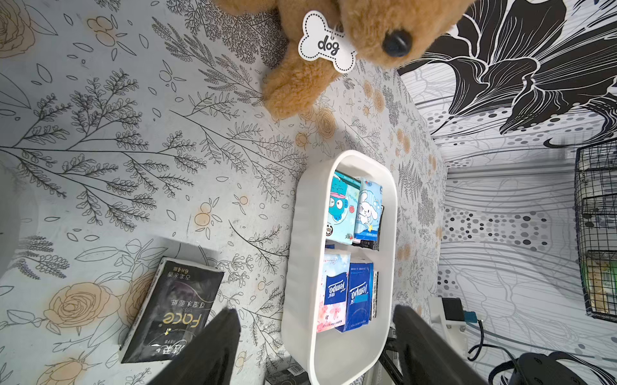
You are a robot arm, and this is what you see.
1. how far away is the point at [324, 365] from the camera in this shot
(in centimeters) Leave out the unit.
23.8
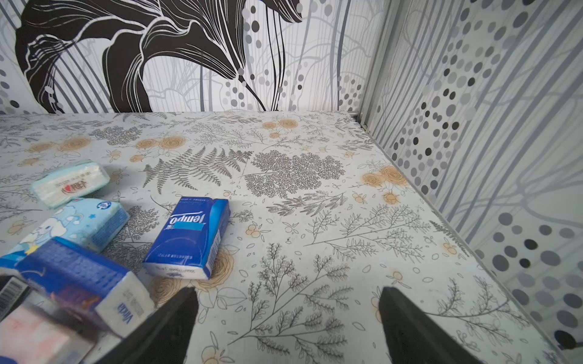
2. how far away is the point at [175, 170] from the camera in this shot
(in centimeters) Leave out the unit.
29.5
